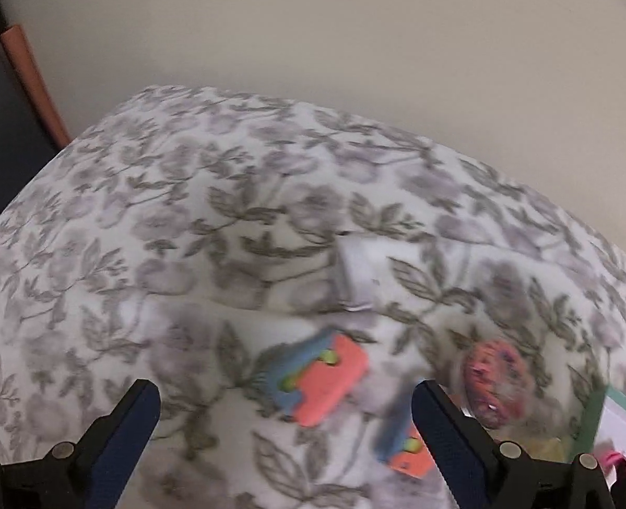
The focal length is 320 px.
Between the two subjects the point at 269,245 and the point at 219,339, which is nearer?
the point at 219,339

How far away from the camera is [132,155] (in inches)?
16.02

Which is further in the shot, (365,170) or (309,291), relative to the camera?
(365,170)

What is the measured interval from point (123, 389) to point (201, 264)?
136 millimetres

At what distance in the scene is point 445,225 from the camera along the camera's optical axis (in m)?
0.314

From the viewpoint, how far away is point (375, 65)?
1.250ft

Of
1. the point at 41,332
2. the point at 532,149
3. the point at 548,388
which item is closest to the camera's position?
the point at 548,388

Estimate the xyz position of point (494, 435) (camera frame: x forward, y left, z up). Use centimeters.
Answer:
(19.6, -14.9, -13.7)

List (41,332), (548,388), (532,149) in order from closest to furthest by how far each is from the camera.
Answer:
(548,388) → (41,332) → (532,149)

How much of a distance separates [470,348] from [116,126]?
614 mm

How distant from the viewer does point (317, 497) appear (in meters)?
0.176

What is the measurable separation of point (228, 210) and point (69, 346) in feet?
0.714

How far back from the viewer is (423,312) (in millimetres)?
259

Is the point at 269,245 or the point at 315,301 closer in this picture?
the point at 315,301

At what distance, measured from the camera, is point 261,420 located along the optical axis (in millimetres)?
209

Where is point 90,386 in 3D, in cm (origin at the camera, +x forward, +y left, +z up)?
(21.7, 19.7, -11.3)

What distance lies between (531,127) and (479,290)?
0.239m

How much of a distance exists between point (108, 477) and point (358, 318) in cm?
21.7

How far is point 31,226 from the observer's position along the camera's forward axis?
13.37 inches

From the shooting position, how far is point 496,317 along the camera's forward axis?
0.254 m

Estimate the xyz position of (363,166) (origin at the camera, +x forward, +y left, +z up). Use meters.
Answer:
(0.365, -0.059, 0.104)

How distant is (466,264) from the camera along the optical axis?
285 millimetres

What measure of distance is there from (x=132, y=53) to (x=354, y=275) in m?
0.744
